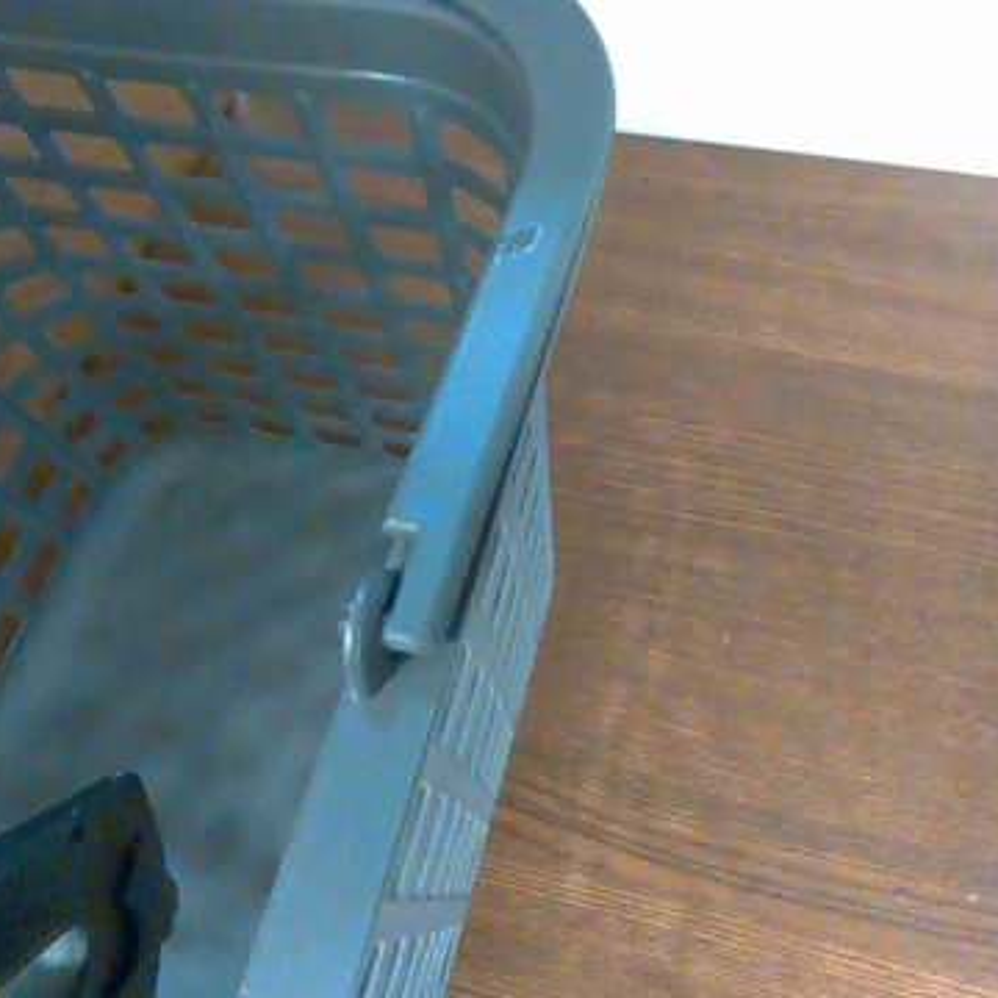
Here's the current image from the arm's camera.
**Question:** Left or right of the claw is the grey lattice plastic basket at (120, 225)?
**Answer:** Pretty sure it's left.

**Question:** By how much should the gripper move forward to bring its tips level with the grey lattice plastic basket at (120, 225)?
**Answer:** 28 cm forward.

